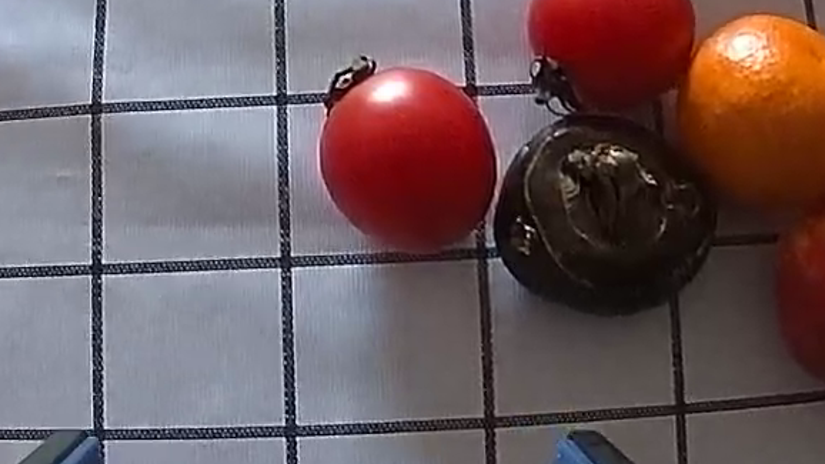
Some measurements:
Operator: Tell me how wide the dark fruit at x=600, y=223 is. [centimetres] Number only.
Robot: 4.3
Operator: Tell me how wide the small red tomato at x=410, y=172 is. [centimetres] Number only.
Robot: 3.5
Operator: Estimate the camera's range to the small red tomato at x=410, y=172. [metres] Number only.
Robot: 0.201
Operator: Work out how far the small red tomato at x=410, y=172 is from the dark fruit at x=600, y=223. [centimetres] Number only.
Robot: 3.8
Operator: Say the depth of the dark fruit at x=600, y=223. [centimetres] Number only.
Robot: 20.1
